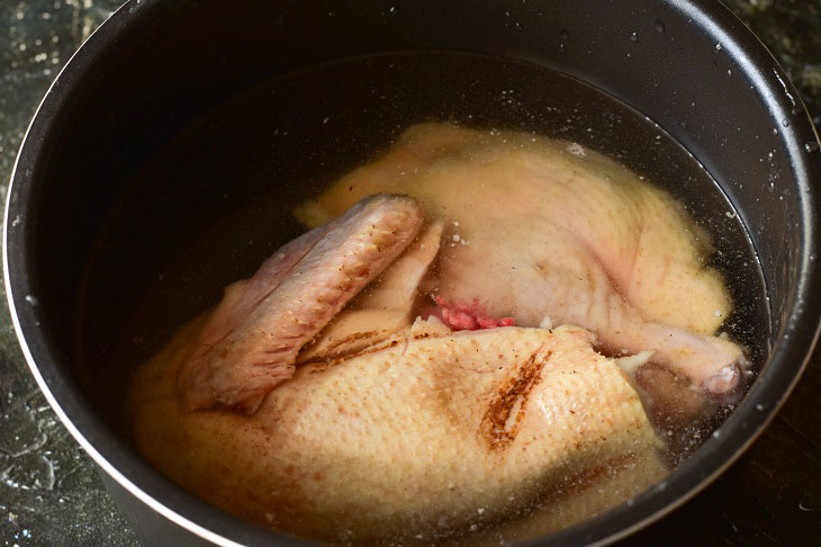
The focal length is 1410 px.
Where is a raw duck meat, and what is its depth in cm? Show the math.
Position in the image: (560, 242)
Opposite edges: (381, 158), (742, 353)
Size in pixels = √((742 - 381)² + (353 - 158)²) = 410 px
Actual size ≈ 17.0 cm
Depth = focal length × actual size / size in pixels = 1410 × 17.0 / 410 = 58.5 cm
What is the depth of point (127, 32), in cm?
55.9
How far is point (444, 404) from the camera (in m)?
0.514
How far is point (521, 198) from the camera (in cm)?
59.8
